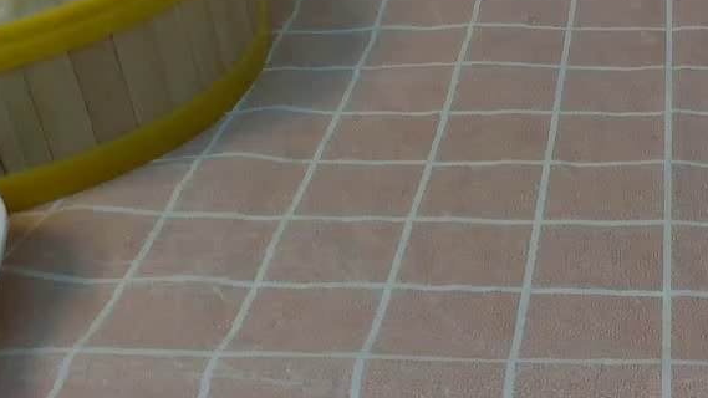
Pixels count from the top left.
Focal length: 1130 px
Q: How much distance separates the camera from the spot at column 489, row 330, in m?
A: It's about 0.355 metres away.
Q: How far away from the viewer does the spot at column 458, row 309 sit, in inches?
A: Maybe 14.4 inches.
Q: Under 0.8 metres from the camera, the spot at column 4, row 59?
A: Yes.
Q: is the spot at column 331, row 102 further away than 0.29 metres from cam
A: Yes.
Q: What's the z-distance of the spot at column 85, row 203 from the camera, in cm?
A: 46.2 centimetres.
